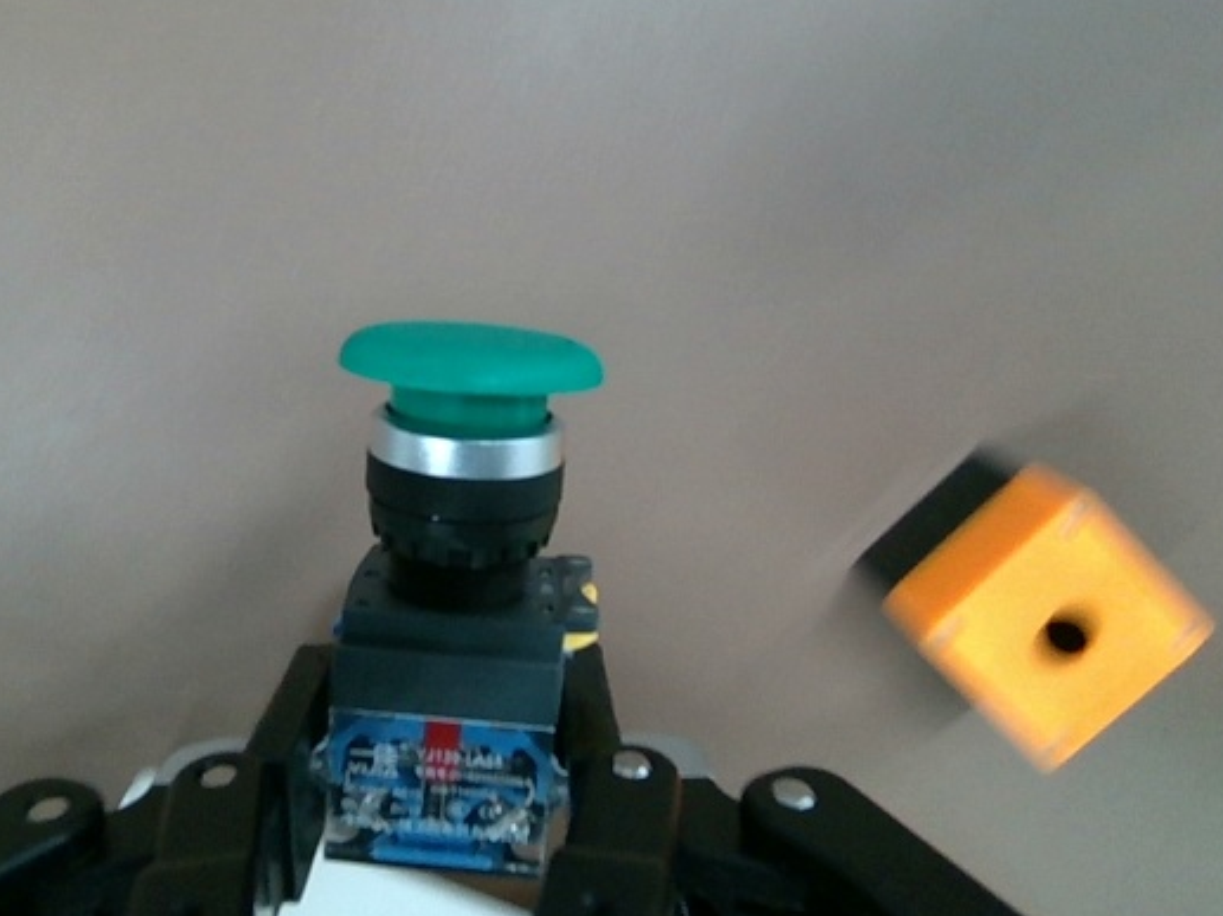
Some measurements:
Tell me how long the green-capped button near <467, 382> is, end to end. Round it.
4 centimeters
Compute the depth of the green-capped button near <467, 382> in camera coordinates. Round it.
14 centimeters
